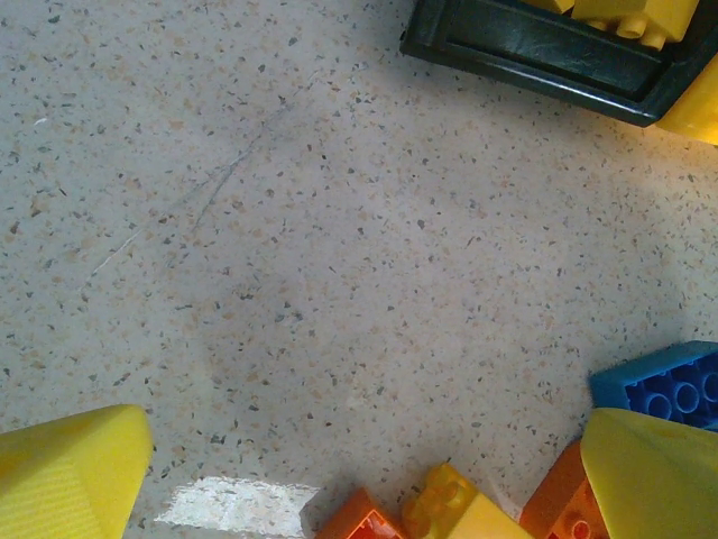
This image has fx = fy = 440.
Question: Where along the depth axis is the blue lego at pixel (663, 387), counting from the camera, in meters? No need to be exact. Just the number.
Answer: 0.20

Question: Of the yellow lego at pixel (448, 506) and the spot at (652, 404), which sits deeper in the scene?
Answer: spot at (652, 404)

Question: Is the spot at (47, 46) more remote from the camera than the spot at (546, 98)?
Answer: no

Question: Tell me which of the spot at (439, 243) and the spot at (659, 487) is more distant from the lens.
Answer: spot at (439, 243)

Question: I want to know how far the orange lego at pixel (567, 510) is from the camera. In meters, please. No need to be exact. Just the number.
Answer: 0.18

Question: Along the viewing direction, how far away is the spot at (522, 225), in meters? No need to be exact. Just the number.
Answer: 0.21

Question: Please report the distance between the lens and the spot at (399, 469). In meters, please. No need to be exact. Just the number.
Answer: 0.18

